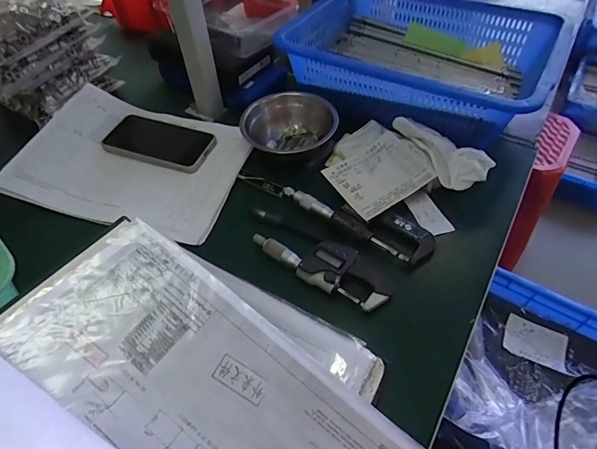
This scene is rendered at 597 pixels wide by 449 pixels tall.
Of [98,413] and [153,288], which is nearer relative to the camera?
[98,413]

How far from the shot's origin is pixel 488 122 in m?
0.441

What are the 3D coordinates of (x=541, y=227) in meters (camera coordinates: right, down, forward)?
(0.801, 0.011, 1.276)

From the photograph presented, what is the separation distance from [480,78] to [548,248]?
0.974 meters

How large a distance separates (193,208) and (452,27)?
1.657 feet

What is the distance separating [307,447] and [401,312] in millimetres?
161

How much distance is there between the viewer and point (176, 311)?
290 mm

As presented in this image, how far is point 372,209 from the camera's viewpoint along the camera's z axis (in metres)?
0.438

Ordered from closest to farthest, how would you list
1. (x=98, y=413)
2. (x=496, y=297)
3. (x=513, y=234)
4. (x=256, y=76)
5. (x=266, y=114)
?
(x=98, y=413) → (x=266, y=114) → (x=256, y=76) → (x=496, y=297) → (x=513, y=234)

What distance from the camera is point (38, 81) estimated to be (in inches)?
21.02

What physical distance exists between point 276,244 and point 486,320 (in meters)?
0.531

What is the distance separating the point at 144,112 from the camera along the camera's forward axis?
1.877ft

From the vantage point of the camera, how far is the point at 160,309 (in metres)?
0.287

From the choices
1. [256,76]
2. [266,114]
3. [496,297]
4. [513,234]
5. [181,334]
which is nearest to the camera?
[181,334]

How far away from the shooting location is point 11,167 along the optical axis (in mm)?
494

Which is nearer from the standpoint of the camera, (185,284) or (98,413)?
(98,413)

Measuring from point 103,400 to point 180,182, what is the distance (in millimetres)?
303

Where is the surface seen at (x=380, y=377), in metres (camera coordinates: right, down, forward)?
(0.071, 0.133, 0.335)

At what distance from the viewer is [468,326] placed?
0.368 metres

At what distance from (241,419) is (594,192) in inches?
57.00

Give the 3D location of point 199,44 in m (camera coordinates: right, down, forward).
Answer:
(-0.130, -0.237, 0.494)

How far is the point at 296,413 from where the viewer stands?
27.8cm

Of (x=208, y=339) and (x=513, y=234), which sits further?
(x=513, y=234)
